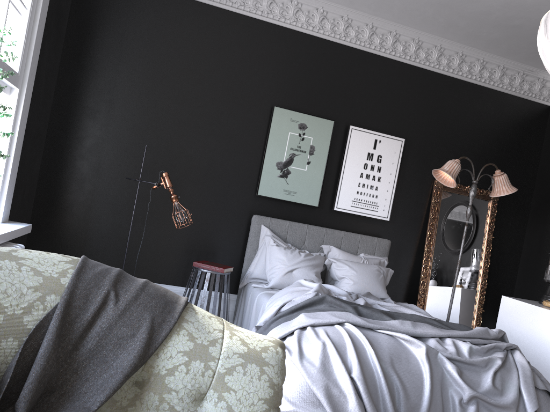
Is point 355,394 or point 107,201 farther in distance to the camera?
point 107,201

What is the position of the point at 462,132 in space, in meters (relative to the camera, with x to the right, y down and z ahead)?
(2.46, -1.09, 6.25)

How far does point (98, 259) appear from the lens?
17.1 ft

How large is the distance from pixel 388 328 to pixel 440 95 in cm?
382

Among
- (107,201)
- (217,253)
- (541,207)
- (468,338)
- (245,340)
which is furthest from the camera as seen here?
(541,207)

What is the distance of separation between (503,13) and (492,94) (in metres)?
1.46

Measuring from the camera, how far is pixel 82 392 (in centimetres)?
125

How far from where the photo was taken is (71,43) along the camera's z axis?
5014 mm

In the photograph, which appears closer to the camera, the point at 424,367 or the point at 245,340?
the point at 245,340

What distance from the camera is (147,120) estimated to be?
5.25 meters

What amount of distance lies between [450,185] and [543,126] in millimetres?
2148

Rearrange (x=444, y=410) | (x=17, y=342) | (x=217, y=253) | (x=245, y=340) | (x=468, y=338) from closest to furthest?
(x=17, y=342)
(x=245, y=340)
(x=444, y=410)
(x=468, y=338)
(x=217, y=253)

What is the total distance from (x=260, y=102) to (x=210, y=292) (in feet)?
7.39

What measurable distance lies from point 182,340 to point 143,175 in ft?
13.4

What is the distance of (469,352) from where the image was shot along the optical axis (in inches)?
135

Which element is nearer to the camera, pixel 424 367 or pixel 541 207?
pixel 424 367

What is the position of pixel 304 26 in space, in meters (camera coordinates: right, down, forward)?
(0.35, -2.22, 5.60)

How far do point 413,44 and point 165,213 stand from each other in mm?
3676

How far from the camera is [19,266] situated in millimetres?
1271

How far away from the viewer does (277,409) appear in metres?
1.53

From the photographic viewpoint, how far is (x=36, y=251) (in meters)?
1.40

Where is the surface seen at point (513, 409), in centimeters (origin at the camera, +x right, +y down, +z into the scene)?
(159, 129, 317)

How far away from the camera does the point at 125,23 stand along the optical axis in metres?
5.13
